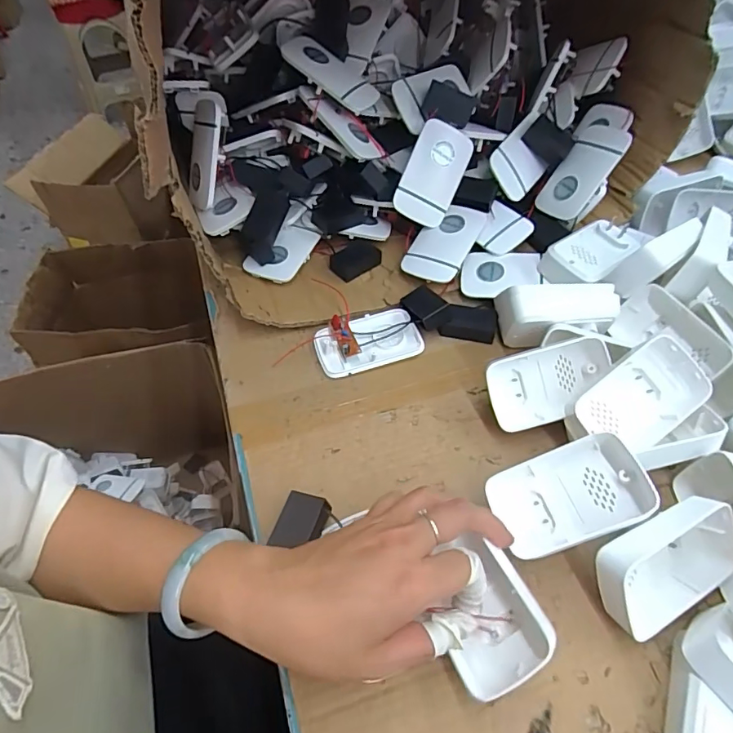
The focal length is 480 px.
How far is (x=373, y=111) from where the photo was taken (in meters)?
0.496

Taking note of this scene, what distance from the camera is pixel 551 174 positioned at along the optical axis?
0.532 m

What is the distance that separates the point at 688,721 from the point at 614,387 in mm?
207

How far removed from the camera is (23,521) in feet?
0.950

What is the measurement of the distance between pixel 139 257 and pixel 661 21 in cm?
111.3

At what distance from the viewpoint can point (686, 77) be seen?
17.60 inches

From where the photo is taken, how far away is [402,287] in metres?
0.498

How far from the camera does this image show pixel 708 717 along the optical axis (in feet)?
0.897

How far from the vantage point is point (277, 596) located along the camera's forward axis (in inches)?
9.98

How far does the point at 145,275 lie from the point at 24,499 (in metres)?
1.040

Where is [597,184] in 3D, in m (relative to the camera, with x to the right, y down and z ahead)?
(0.230, -0.182, 0.484)

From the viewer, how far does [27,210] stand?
1.786 metres

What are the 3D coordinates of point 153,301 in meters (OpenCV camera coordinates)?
(-0.563, -0.172, 1.252)

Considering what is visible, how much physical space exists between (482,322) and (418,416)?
0.112 metres

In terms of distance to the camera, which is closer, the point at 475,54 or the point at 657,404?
the point at 657,404

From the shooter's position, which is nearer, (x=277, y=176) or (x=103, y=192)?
(x=277, y=176)

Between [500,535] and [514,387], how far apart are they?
0.458 feet

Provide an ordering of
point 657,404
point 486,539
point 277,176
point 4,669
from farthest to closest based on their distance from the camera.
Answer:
point 277,176, point 657,404, point 486,539, point 4,669

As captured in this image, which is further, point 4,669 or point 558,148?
point 558,148

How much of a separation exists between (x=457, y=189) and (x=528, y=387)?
0.229 meters

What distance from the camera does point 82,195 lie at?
1262 millimetres

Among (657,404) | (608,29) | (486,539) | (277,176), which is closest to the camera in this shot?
(486,539)

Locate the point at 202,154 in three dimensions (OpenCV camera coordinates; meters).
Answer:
(-0.154, -0.199, 0.442)
